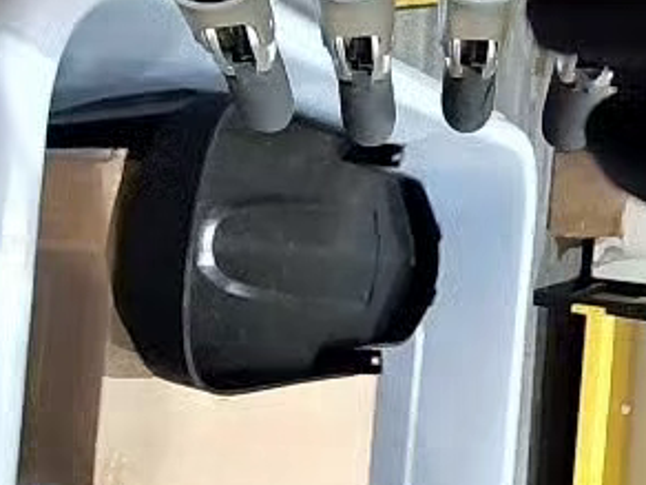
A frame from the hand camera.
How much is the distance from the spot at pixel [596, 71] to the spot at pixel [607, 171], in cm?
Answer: Approximately 8.3 centimeters.
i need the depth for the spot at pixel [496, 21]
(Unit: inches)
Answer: 5.9 inches or so.
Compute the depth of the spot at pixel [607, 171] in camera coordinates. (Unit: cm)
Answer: I'd estimate 6.9 centimeters.
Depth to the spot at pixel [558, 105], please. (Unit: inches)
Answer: Roughly 6.1 inches.
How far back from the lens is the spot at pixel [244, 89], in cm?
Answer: I'd say 15.9 centimeters.
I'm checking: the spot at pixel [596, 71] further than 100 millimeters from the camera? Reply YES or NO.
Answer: YES.
